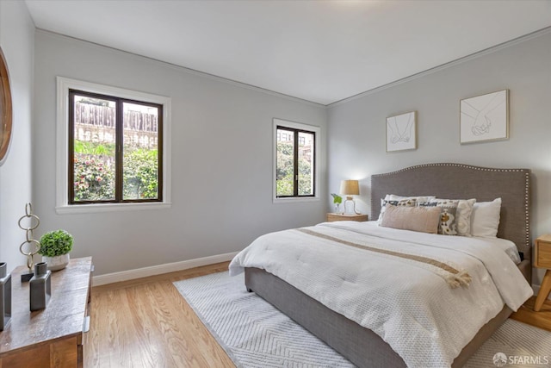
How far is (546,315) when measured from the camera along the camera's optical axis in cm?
223

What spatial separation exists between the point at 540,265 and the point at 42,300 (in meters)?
3.58

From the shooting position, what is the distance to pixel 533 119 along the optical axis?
266 centimetres

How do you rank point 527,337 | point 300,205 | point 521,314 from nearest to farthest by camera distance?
point 527,337, point 521,314, point 300,205

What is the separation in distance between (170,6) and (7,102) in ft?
4.63

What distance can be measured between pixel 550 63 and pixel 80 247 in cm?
517

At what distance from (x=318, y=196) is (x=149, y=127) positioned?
3.11m

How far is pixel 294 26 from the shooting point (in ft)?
8.22

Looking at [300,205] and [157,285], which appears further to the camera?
[300,205]

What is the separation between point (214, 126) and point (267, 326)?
266 centimetres

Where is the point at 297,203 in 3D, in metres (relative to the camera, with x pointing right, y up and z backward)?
(0.39, -0.36, -4.64)

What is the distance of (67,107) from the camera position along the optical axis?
2.73 meters

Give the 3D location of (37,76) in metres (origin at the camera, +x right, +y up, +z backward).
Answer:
(-2.37, 1.07, -2.57)

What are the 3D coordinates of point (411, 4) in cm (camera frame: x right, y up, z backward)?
(116, 152, -220)

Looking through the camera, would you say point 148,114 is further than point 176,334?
Yes

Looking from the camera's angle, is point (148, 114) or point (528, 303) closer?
point (528, 303)

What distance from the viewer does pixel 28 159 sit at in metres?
2.39

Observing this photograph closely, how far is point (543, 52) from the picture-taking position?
2592 mm

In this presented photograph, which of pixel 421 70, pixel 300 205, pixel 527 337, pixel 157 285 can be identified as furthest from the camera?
pixel 300 205

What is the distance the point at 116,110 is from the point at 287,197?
279 cm

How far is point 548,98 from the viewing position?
2.57m

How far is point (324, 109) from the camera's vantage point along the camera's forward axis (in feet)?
16.4

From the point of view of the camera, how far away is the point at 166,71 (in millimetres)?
3303
